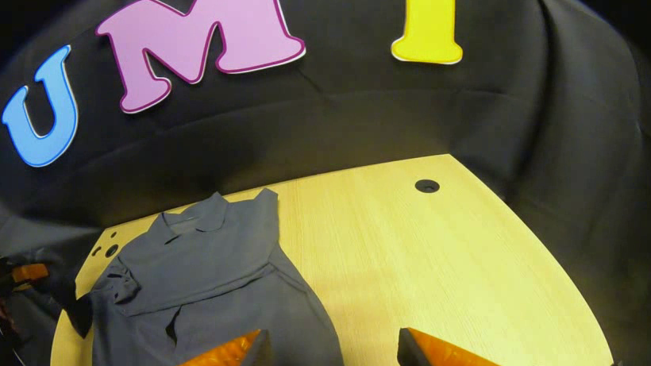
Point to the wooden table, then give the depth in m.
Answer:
[457, 275], 0.305 m

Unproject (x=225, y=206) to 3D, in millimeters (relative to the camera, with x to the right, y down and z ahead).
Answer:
(-238, 55, 570)

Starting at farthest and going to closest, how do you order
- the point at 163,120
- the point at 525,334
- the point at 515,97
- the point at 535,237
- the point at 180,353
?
the point at 515,97
the point at 163,120
the point at 535,237
the point at 180,353
the point at 525,334

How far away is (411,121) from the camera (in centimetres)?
53.6

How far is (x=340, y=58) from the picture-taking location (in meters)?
0.403

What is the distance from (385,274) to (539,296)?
24.4 centimetres

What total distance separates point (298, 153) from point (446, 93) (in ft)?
1.190

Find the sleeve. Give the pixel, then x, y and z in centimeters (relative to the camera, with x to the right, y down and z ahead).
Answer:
(121, 286), at (-40.5, 20.2, 34.1)

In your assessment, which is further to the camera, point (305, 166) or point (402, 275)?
point (305, 166)

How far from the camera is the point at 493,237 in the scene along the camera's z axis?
352mm

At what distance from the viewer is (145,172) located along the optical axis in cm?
49.5

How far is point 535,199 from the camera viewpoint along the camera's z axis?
20.52 inches

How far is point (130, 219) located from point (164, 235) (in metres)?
0.246

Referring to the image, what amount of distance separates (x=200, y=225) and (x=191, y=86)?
0.337 m

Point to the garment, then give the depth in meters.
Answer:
[218,275], 0.367 meters

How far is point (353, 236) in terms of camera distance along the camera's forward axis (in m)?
0.426

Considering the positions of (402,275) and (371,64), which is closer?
(402,275)

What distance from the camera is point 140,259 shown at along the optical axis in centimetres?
43.4

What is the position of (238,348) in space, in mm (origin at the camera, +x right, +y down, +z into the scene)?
(-47, 95, 101)

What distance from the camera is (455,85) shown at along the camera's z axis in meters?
0.464
